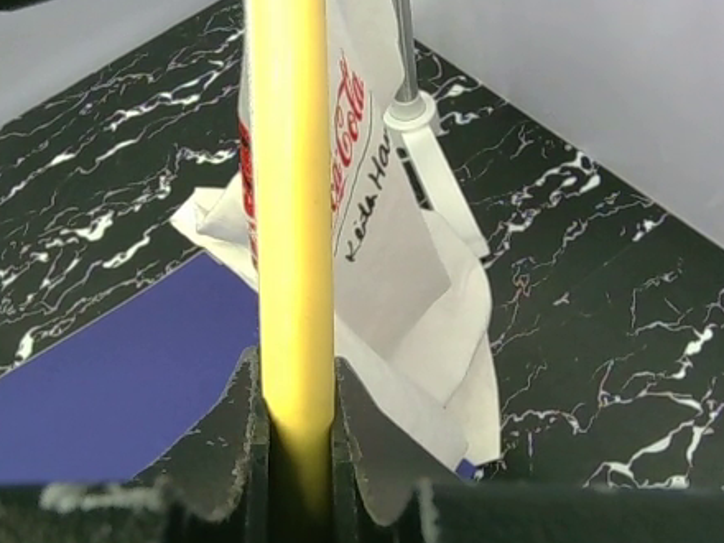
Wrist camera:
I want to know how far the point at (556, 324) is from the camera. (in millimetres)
~534 millimetres.
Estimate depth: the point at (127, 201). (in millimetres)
~662 millimetres.
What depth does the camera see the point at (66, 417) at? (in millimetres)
~466 millimetres.
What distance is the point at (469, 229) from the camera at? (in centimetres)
~56.7 centimetres.
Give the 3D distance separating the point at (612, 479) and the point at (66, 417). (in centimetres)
~40.0 centimetres.
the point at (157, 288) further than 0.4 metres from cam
Yes.
